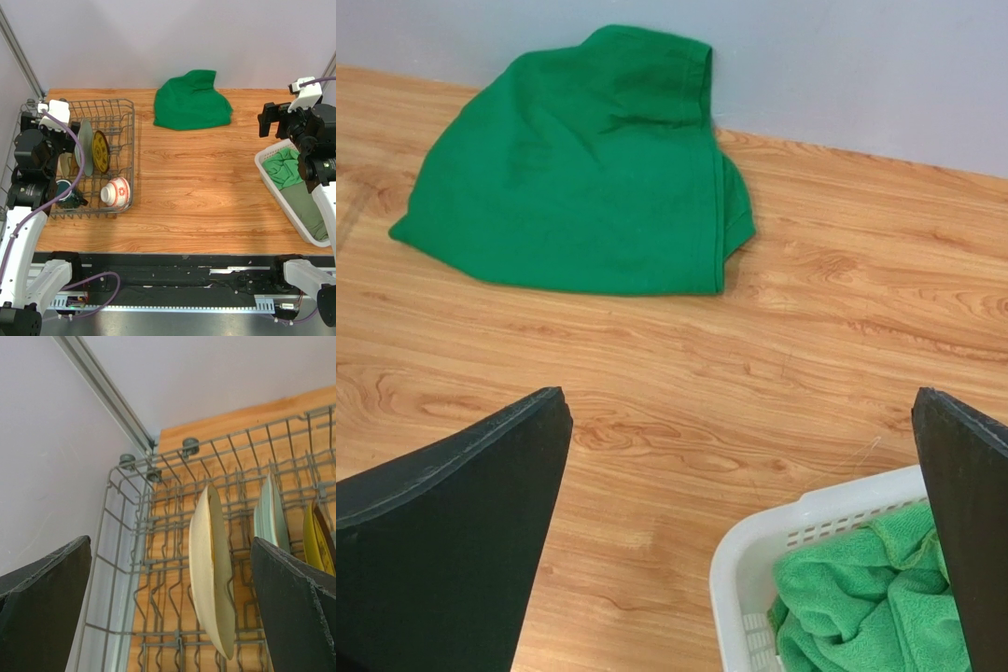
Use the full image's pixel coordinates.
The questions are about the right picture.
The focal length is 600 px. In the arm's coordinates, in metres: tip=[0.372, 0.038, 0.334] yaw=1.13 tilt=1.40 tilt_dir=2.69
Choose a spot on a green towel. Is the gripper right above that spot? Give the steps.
Green towel: at (871, 603)
Where the gripper would land: (727, 554)
Offset right in the image: about 0.087 m
Offset up in the image: about -0.020 m
Image right, in the arm's axes = (cos(yaw), sin(yaw)) = (cos(1.13), sin(1.13)) = (0.427, 0.904)
Image up, in the arm's axes = (-sin(yaw), cos(yaw)) = (-0.904, 0.427)
Move = offset right * image right + offset up * image up = 0.087 * (0.427, 0.904) + (-0.020) * (-0.904, 0.427) = (0.055, 0.070) m
Target = tip + move = (0.372, 0.038) + (0.055, 0.070) = (0.427, 0.108) m
Distance to move = sqrt(0.055^2 + 0.070^2) = 0.089 m
Lined up (within 0.02 m)? 0.089 >= 0.02, so no
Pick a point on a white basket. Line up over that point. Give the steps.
White basket: at (814, 525)
Where the gripper would land: (727, 554)
Offset right in the image: about 0.051 m
Offset up in the image: about 0.019 m
Image right, in the arm's axes = (cos(yaw), sin(yaw)) = (cos(1.13), sin(1.13)) = (0.427, 0.904)
Image up, in the arm's axes = (-sin(yaw), cos(yaw)) = (-0.904, 0.427)
Move = offset right * image right + offset up * image up = 0.051 * (0.427, 0.904) + 0.019 * (-0.904, 0.427) = (0.005, 0.054) m
Target = tip + move = (0.372, 0.038) + (0.005, 0.054) = (0.377, 0.092) m
Distance to move = sqrt(0.005^2 + 0.054^2) = 0.054 m
Lined up to begin with (within 0.02 m)? 0.054 >= 0.02, so no
